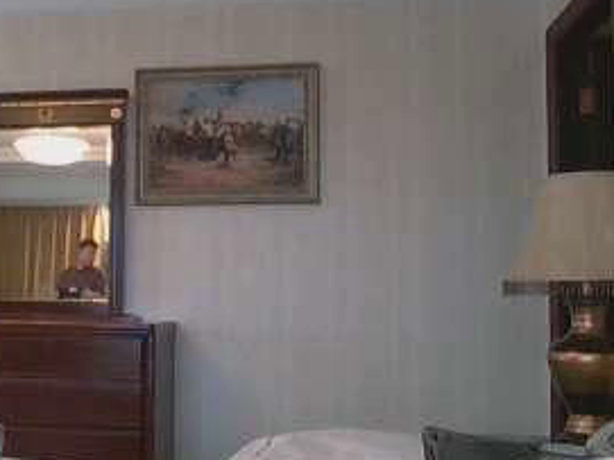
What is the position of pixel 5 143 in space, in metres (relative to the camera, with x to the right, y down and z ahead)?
(-1.290, -0.372, 3.682)

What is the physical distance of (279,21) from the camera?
374.6 cm

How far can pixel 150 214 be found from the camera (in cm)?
369.0

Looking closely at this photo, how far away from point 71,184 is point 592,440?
7.658ft

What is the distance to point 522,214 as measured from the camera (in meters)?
3.673

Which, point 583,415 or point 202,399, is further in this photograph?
point 202,399

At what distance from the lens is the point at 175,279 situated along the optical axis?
3.671m

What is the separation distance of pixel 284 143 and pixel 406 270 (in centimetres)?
71.3

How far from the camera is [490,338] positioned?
11.952ft

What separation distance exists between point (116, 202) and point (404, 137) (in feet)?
3.965

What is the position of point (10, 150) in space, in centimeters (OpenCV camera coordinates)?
(-126.9, -34.2, 368.0)

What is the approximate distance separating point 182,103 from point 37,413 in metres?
1.407

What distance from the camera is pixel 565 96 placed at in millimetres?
3564

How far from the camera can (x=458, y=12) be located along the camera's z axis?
12.281ft

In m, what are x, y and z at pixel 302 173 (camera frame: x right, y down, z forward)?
(-0.029, -0.233, 3.695)

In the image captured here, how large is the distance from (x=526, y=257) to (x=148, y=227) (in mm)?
1763

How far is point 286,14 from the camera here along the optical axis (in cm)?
374.8

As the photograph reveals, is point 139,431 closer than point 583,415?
No

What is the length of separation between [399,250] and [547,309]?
0.606m

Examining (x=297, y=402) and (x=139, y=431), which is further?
(x=297, y=402)

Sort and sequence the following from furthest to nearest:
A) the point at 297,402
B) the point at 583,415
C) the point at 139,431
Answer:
the point at 297,402 → the point at 139,431 → the point at 583,415

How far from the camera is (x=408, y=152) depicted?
3703 mm

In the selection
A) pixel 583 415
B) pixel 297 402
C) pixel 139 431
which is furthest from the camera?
pixel 297 402
